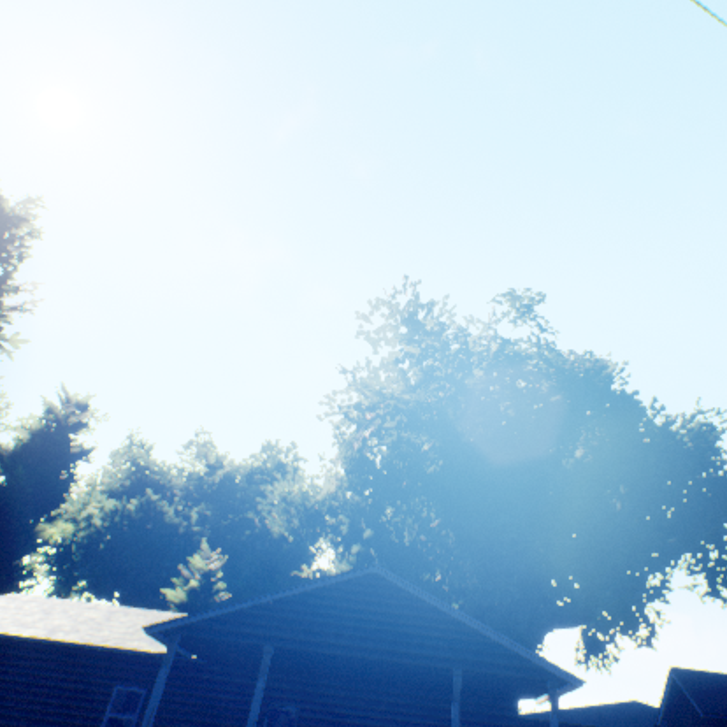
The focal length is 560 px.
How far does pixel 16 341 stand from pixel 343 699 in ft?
47.9

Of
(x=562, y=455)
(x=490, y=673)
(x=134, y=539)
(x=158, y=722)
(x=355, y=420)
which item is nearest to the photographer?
(x=490, y=673)

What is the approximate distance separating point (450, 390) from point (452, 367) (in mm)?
1490

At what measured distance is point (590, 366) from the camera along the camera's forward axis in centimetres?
3190

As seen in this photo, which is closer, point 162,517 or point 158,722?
point 158,722

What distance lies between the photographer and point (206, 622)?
51.4ft

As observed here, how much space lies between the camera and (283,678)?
63.2 feet

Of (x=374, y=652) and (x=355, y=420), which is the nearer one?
(x=374, y=652)

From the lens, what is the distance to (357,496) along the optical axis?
105 ft

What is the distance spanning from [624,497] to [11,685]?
30.8m

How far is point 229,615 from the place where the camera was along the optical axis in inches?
620

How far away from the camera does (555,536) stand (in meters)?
35.0

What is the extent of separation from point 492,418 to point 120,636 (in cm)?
2446

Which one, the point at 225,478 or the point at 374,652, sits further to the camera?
the point at 225,478

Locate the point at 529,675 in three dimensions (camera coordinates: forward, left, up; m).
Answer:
(14.61, -4.43, -8.18)

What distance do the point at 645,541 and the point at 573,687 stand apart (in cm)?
2347

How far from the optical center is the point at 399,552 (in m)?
29.0

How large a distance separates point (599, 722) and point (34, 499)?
48.1 m

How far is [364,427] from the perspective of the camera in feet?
102

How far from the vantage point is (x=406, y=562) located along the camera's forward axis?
95.5 ft

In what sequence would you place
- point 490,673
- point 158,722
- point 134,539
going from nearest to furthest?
point 490,673 < point 158,722 < point 134,539

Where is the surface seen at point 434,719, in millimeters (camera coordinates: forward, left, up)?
(18394, -2418, -11543)

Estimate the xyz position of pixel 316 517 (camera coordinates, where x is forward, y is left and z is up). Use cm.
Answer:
(3488, 261, -938)
